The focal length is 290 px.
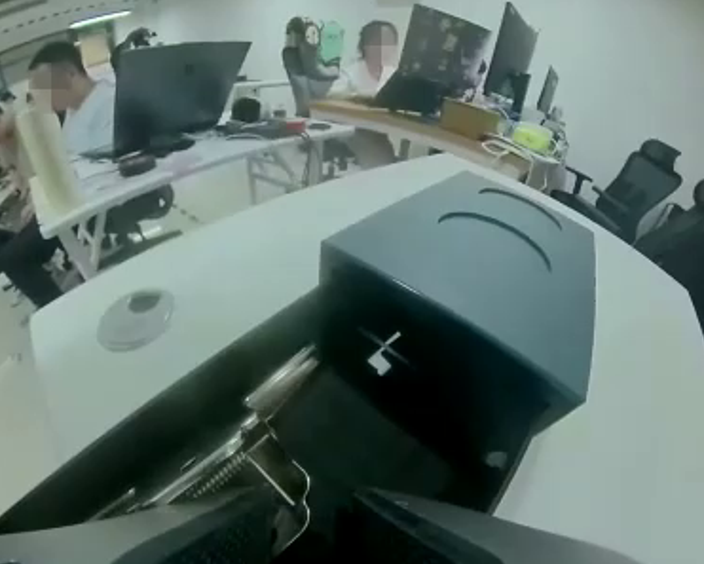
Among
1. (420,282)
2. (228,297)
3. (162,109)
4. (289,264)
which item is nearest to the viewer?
(420,282)

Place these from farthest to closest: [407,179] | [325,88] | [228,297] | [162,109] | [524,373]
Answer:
[325,88] > [162,109] > [407,179] > [228,297] > [524,373]

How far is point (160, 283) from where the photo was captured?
0.812 feet

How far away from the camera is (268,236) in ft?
1.068

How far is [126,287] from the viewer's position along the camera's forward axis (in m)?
0.238

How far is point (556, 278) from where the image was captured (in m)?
0.183

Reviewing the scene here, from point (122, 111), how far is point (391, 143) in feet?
6.120

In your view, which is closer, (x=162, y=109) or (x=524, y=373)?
(x=524, y=373)

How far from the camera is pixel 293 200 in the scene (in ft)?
1.332

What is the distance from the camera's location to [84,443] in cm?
12.0

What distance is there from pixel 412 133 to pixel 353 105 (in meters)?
0.455

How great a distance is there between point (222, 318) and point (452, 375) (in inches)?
7.11

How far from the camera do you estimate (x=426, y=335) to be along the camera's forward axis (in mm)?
155

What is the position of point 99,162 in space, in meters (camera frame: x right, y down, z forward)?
(-0.648, -0.362, 0.598)

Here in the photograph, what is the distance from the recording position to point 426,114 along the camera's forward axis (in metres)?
1.485

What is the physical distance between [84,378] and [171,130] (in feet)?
2.721

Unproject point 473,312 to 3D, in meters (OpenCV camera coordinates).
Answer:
(0.062, 0.014, 0.144)

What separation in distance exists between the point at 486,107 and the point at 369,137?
0.800m

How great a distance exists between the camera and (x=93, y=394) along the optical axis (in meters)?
0.149

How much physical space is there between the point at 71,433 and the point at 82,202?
50.7 centimetres

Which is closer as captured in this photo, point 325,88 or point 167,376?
point 167,376

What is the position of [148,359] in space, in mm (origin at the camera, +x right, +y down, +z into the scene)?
(-155, 53, 180)
